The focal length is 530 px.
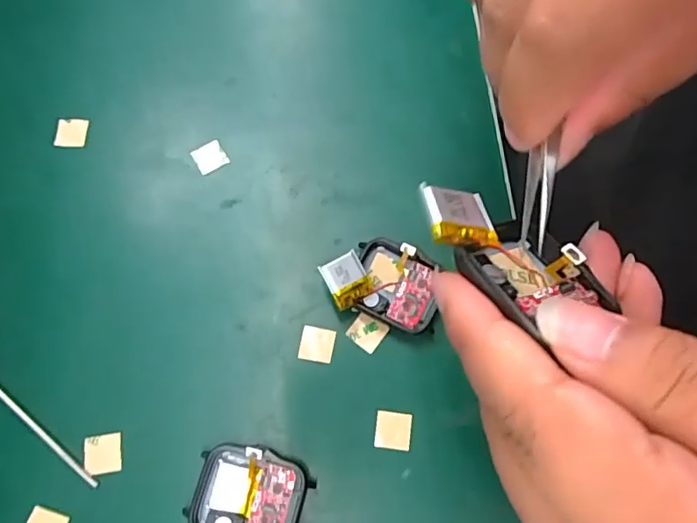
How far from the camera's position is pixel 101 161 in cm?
27.1

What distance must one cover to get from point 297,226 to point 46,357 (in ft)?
0.42

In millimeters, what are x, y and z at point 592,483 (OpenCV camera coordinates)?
(49, 45, 106)

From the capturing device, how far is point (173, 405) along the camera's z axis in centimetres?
23.3

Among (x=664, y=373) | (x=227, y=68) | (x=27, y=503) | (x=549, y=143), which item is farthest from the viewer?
(x=227, y=68)

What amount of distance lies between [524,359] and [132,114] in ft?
0.81

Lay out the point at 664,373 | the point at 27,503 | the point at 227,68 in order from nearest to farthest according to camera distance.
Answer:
the point at 664,373 < the point at 27,503 < the point at 227,68

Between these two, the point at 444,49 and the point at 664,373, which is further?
the point at 444,49

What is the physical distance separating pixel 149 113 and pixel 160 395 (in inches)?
5.84

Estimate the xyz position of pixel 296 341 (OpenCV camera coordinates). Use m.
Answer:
(-0.024, 0.037, 0.245)

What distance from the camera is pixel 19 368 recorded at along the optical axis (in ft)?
0.77

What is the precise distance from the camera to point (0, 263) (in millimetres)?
247

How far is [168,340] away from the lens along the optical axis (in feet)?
0.79

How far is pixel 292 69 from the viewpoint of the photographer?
0.29 m

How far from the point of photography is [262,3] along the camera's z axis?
0.31 m

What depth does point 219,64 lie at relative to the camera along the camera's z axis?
0.959ft

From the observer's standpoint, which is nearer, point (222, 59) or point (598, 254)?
point (598, 254)

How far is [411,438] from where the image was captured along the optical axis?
233mm

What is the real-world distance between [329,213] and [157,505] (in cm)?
15.1

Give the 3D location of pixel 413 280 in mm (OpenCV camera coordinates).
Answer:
(31, 9, 248)

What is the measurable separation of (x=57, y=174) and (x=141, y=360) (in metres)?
0.11

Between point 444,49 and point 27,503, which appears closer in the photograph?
point 27,503
